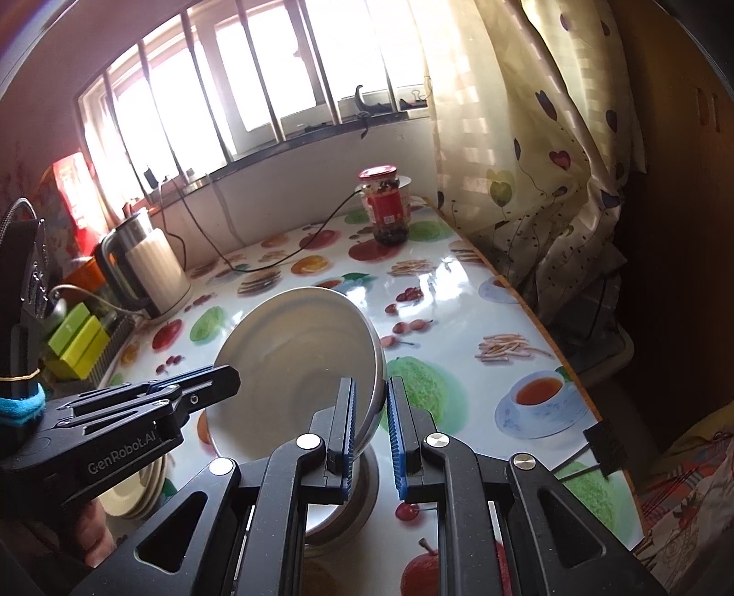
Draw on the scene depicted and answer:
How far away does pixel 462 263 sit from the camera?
403mm

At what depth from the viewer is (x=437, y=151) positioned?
0.535 m

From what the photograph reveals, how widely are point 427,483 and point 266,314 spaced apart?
0.131 m

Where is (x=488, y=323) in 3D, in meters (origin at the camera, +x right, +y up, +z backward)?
(0.139, -0.029, -0.302)

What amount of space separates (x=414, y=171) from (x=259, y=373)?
626mm

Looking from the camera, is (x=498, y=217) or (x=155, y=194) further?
(x=155, y=194)

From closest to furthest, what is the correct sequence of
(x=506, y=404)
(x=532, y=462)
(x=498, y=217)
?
(x=532, y=462) < (x=506, y=404) < (x=498, y=217)

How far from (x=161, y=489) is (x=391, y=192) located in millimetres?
538

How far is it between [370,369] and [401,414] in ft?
0.151

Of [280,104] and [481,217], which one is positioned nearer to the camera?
[481,217]

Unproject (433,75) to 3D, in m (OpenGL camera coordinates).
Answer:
(0.133, 0.454, -0.432)

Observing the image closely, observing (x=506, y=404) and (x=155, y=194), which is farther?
(x=155, y=194)

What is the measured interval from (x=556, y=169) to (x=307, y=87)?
0.622 meters

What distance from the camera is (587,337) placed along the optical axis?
51.6 centimetres

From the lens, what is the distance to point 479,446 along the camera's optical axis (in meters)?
0.199

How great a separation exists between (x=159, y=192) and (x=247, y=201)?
26.4cm

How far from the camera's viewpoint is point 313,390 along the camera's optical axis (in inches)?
6.23

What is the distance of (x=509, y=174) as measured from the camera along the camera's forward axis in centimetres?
43.4

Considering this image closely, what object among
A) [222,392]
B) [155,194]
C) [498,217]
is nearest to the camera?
[222,392]

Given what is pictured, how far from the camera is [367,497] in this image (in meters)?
0.158

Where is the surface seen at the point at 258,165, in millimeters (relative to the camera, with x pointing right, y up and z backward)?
(-258, 321, -593)

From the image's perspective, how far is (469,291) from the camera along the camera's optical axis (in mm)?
351

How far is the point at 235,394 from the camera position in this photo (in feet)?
0.478
